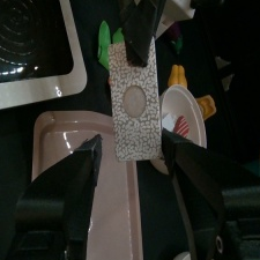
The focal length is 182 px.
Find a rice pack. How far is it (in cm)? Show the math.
Location: (134, 102)
Opposite edges: (112, 103), (158, 99)
Apparent size = sqrt((158 - 112)^2 + (103 - 99)^2) = 46 px
True size ≈ 3.3 cm
Distance = focal length * true size / apparent size = 182 * 3.3 / 46 = 13.1 cm
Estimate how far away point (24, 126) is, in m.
0.224
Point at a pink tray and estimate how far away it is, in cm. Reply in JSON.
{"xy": [112, 204], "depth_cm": 26.7}
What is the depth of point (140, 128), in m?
0.133
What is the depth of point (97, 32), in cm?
32.2
